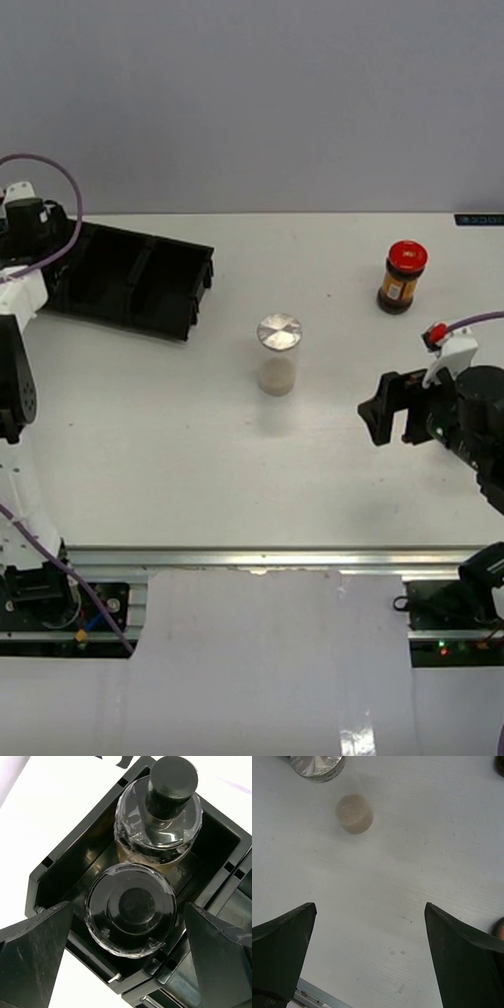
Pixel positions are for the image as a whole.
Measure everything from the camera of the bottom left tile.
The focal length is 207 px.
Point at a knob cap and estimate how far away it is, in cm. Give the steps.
Location: (172, 787)
Edge pixels: (148, 784), (194, 791)
Apparent span = √((194 - 148)² + (791 - 784)²) = 47 px
Physical span ≈ 2.3 cm
Distance = focal length · physical span / apparent span = 207 · 2.3 / 47 = 10.1 cm
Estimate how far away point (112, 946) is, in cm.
12.2
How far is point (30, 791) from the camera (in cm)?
24.9
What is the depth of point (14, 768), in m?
0.261
